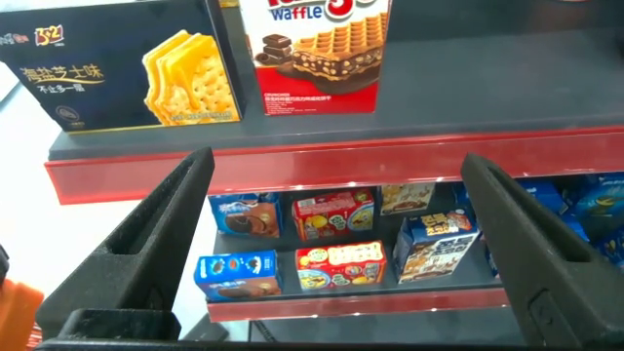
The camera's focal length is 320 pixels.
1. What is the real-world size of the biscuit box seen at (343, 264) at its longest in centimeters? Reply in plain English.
About 13.8 cm.
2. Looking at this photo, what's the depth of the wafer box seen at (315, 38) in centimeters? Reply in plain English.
About 21.8 cm.
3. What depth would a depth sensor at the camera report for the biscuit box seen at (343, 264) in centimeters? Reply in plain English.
Depth: 49.6 cm.
